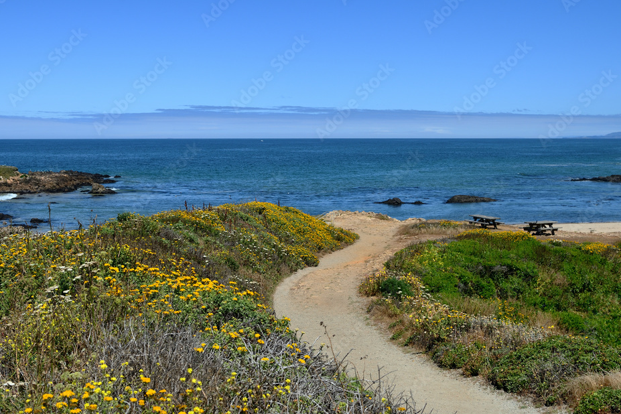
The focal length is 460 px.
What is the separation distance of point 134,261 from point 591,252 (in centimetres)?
1580

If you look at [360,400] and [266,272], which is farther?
[266,272]

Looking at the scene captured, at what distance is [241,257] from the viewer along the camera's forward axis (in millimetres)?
15643

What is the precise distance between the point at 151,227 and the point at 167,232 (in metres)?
0.73

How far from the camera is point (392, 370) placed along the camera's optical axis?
904 centimetres

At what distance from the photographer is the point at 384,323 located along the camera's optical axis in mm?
11560

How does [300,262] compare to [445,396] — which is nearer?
[445,396]

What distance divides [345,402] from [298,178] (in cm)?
7198

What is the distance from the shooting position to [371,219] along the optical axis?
117 ft

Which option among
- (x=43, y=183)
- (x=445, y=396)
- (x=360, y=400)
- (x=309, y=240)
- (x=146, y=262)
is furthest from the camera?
(x=43, y=183)

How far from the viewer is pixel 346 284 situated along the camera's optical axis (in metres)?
15.3

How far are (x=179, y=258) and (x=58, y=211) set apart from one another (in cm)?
3344

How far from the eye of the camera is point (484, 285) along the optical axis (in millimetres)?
14161

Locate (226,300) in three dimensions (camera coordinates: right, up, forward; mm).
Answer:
(-1382, -1544, 7631)

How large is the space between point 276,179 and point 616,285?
6330 centimetres

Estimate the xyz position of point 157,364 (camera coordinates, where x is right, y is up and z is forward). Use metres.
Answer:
(-1.69, -1.74, 5.11)

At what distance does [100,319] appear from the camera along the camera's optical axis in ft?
19.9

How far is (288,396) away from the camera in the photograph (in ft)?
16.6

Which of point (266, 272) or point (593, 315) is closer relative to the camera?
point (593, 315)

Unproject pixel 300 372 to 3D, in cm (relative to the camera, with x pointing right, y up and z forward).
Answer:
(-13, -209, 586)

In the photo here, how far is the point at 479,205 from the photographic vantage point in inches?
1944

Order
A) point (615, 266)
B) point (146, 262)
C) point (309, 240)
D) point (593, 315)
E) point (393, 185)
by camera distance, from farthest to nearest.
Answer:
1. point (393, 185)
2. point (309, 240)
3. point (615, 266)
4. point (593, 315)
5. point (146, 262)

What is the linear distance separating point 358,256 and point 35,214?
98.6 feet
